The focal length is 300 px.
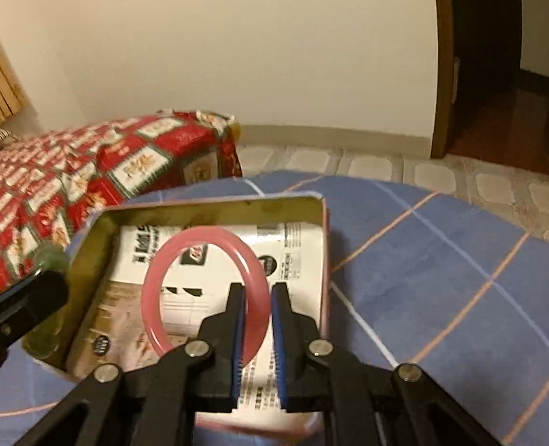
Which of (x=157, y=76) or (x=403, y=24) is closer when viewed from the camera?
(x=403, y=24)

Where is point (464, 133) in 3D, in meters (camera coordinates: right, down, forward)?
(1.042, -0.477, 1.300)

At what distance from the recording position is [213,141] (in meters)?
0.477

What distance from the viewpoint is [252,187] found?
11.44 inches

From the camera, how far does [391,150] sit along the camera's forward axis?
128.2 cm

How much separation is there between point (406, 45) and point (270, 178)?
1027 mm

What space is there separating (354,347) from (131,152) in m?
0.430

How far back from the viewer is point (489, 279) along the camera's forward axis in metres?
0.166

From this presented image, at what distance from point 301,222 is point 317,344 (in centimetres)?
14.6

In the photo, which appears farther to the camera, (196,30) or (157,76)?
(157,76)

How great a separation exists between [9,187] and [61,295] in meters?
0.755

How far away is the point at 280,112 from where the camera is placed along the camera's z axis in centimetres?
136.4

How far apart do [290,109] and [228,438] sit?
4.510ft

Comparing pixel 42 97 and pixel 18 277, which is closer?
pixel 18 277

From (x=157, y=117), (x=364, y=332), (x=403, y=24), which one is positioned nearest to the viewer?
(x=364, y=332)

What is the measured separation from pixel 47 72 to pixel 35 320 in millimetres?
2429

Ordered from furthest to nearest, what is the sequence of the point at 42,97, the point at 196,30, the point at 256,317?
the point at 42,97 → the point at 196,30 → the point at 256,317

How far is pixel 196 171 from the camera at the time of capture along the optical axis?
1.502ft

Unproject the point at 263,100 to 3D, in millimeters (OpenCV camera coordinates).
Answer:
(-50, -599, 1344)

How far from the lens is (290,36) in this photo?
3.442 feet

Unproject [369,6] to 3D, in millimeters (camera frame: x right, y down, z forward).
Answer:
(375, -809, 841)

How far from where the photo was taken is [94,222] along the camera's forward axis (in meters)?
0.225

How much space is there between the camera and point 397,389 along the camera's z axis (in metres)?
0.065
